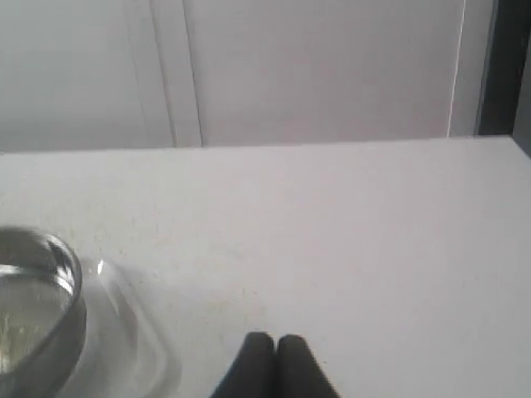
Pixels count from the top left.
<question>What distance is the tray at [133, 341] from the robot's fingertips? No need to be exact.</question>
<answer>0.30 m</answer>
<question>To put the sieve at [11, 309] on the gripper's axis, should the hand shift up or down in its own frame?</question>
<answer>down</answer>
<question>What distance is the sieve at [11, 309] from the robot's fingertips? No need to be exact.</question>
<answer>0.37 m</answer>
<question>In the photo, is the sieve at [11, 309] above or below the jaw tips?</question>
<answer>above</answer>
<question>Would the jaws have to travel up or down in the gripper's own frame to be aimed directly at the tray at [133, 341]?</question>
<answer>down</answer>
